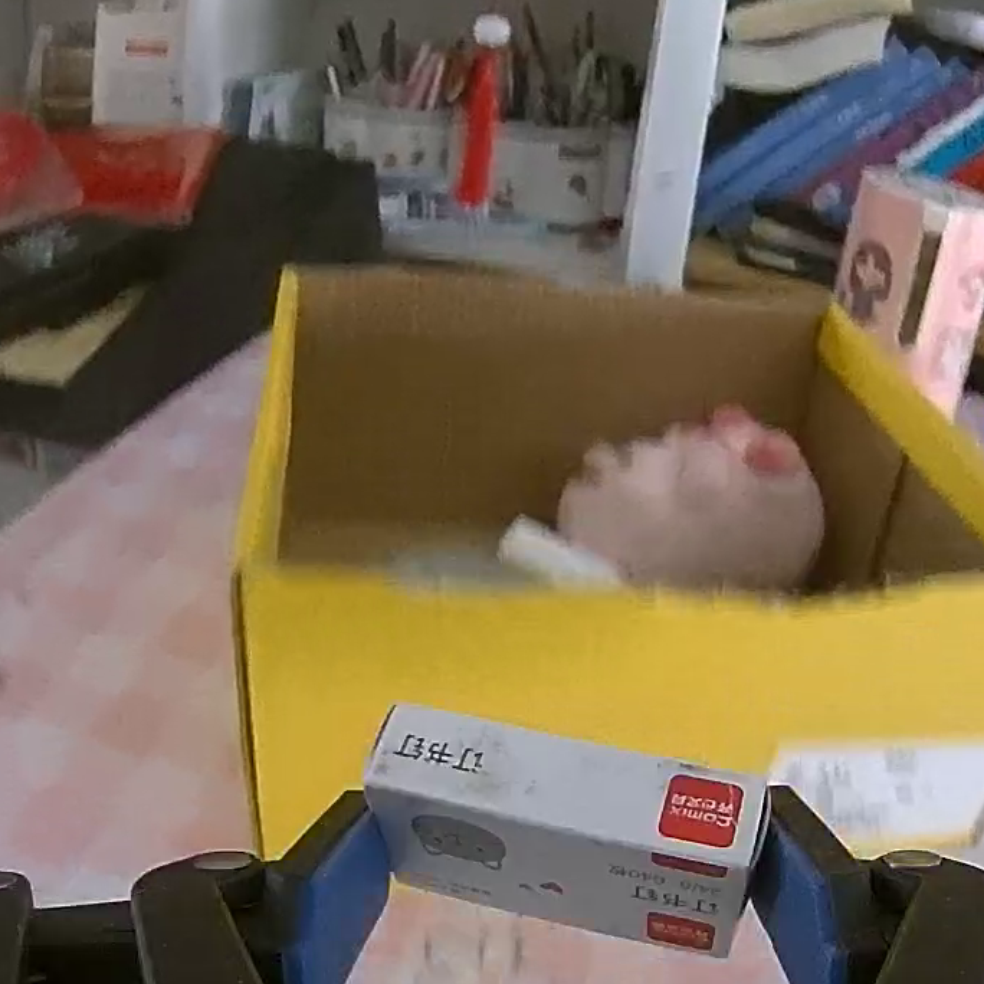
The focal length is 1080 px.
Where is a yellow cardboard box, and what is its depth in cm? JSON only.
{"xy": [439, 407], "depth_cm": 44.7}
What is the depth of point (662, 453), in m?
0.423
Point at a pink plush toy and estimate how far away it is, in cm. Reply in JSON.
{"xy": [702, 511], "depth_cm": 41.1}
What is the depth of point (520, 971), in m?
0.288
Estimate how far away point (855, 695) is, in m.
0.290
